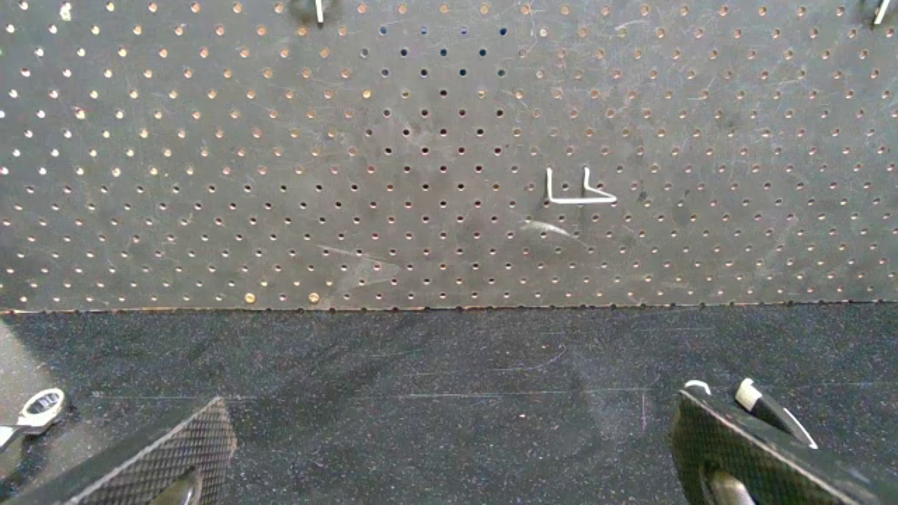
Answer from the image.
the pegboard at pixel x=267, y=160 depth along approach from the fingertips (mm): 241
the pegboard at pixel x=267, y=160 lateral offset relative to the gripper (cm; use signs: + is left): 13.9
